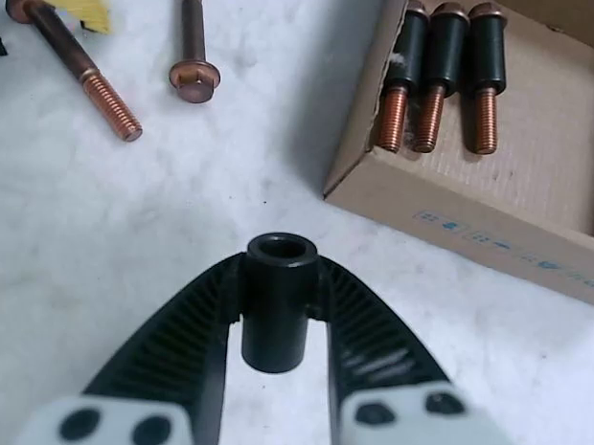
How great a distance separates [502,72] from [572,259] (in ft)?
0.311

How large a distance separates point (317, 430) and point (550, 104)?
198mm

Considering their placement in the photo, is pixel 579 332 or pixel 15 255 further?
pixel 579 332

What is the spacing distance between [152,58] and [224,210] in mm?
78

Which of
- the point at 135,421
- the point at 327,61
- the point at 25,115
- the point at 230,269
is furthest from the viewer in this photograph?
the point at 327,61

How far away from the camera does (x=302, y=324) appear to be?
126 millimetres

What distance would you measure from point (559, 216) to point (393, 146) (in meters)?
0.092

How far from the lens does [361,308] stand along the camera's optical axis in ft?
0.353

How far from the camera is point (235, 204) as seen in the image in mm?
181

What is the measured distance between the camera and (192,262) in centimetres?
17.0

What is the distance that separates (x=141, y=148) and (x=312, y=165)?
73mm

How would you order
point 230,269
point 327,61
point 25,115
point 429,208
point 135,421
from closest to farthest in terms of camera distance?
point 135,421 < point 230,269 < point 429,208 < point 25,115 < point 327,61

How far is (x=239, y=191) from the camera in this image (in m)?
0.183

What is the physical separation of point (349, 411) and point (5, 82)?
189mm

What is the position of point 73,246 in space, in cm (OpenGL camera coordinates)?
(-8.3, -0.9, -16.4)

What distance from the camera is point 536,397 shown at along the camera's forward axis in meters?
0.176

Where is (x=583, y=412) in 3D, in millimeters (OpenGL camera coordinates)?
(120, -80, -177)

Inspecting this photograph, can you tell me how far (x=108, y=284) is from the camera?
162mm

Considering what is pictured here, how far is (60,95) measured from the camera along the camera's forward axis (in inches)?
7.21

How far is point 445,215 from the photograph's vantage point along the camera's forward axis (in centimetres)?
15.7

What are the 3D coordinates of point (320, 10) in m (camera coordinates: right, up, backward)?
(0.012, 0.109, -0.223)

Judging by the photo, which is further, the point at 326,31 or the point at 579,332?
the point at 326,31

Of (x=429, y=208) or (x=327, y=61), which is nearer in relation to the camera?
(x=429, y=208)
